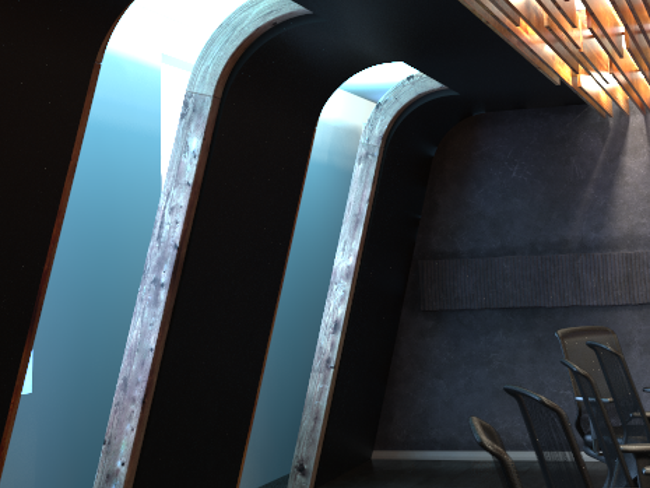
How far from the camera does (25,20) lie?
5.01 m

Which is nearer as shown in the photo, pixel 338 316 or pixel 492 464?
pixel 338 316

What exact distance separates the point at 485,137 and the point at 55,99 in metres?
6.61

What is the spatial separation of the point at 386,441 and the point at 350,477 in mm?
1005

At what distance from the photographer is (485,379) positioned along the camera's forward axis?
1141cm

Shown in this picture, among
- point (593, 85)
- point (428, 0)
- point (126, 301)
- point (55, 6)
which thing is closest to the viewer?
point (55, 6)

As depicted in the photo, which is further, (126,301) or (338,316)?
(338,316)

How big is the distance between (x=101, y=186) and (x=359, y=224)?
2.65 meters

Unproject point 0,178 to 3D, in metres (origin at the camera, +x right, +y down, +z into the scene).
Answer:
(-1.35, -0.27, 5.17)

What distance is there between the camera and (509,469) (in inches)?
127

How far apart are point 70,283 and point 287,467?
155 inches

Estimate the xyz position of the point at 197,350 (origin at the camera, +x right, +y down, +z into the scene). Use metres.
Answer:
(-0.74, 0.60, 7.49)

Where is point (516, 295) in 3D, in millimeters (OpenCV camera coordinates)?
(1720, 448, 11306)

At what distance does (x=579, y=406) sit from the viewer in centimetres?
836

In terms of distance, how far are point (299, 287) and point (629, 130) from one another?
10.9ft

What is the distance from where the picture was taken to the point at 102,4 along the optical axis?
17.7 ft

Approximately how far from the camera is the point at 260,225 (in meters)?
7.95

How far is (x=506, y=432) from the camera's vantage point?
11351 mm

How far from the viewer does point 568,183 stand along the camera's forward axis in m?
11.2

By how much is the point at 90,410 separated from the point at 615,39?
3.94 m

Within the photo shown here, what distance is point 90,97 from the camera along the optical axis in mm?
5701

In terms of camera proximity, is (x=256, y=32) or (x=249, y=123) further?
(x=249, y=123)

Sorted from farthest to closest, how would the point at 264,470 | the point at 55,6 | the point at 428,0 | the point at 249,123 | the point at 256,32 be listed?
the point at 264,470 > the point at 249,123 > the point at 256,32 > the point at 428,0 > the point at 55,6
